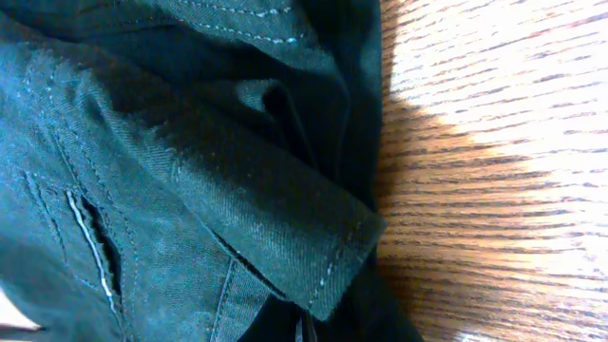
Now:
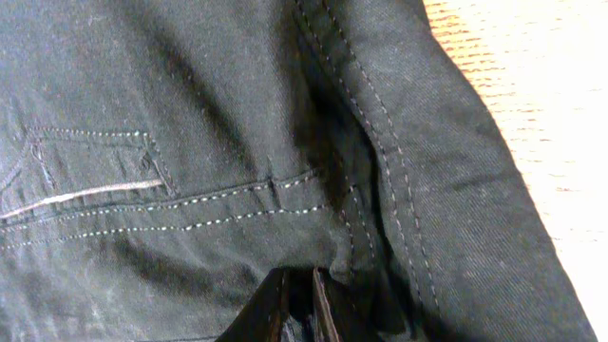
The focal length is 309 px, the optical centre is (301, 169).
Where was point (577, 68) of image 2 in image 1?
[476, 28]
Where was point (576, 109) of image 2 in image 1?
[485, 73]
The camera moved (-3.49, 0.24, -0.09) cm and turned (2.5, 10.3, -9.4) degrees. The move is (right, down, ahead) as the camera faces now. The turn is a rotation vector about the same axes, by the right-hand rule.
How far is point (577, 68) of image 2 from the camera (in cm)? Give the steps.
In image 1: (476, 28)
Lens distortion: small
With the camera's turn undone = (476, 28) rotated by (-2.5, -10.3, 9.4) degrees = (424, 78)
Disparity in x = 424 − 577 = -153 px
Pixels from centre = 424 − 301 = 123 px
Depth = (focal length × move right − pixels from centre × move ahead) ÷ disparity = (309 × (-3.49) − 123 × (-0.09)) ÷ (-153) = (-1078.41 − (-11.07)) ÷ (-153) = -1067.34 ÷ (-153) = 7.0 cm
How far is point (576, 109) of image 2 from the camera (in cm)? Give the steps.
In image 1: (485, 73)
Lens distortion: small
With the camera's turn undone = (485, 73) rotated by (-2.5, -10.3, 9.4) degrees = (426, 119)
Disparity in x = 426 − 576 = -150 px
Pixels from centre = 426 − 301 = 125 px
Depth = (focal length × move right − pixels from centre × move ahead) ÷ disparity = (309 × (-3.49) − 125 × (-0.09)) ÷ (-150) = (-1078.41 − (-11.25)) ÷ (-150) = -1067.16 ÷ (-150) = 7.1 cm
